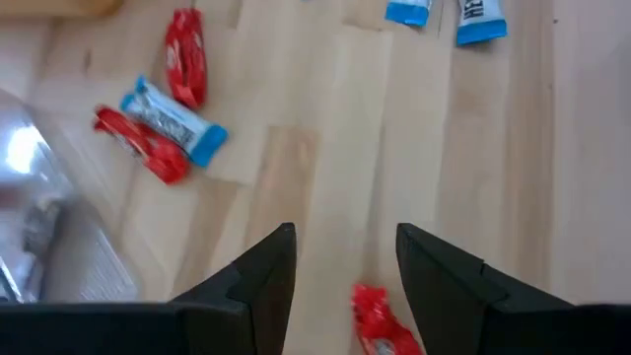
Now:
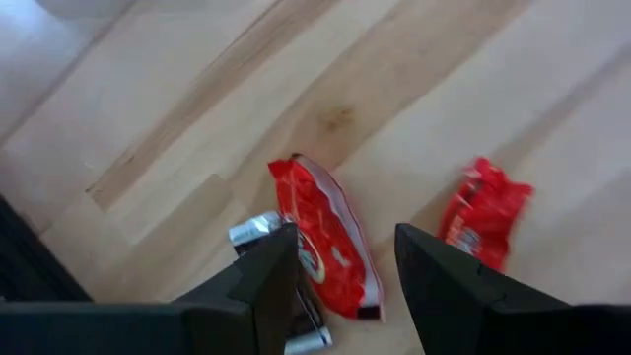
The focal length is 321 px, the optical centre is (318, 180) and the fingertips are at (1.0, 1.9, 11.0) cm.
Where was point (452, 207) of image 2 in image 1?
[358, 332]
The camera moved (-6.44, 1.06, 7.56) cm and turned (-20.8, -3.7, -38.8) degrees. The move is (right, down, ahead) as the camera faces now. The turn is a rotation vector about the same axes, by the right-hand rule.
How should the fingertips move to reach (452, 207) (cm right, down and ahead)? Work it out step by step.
Match in image 1: (358, 332)
Lens distortion: small
Corrected for the turn = (358, 332) rotated by (20.8, 3.7, 38.8) degrees = (315, 212)
Shift in x = 315 - 452 = -137 px
Pixels from centre = 315 - 318 = -3 px
Depth = (focal length × move right - pixels from centre × move ahead) / shift = (321 × (-6.44) - (-3) × 7.56) / (-137) = (-2067.24 - (-22.68)) / (-137) = -2044.56 / (-137) = 14.9 cm
Right of the camera = (x - centre x) × depth / focal length = (452 - 318) × 14.9 / 321 = 6.2 cm
Down from the camera = (y - centre y) × depth / focal length = (207 - 180) × 14.9 / 321 = 1.3 cm
Offset = (right, down, depth) - fingertips = (6.2, 1.3, 14.9) - (1.0, 1.9, 11.0) = (5.2, -0.6, 3.9) cm
Between the fingers? no
